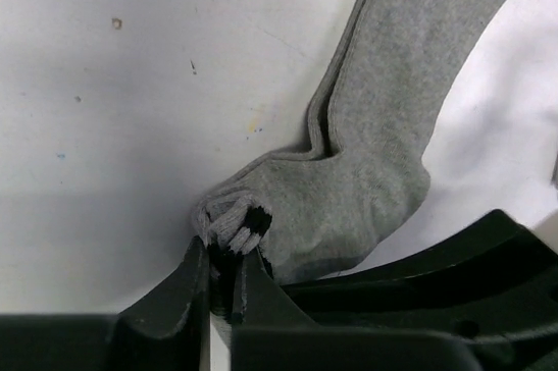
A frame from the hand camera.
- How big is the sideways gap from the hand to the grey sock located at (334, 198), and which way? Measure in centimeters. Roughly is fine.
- right by 4 centimeters
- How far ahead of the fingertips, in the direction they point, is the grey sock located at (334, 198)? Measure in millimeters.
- 30 millimeters
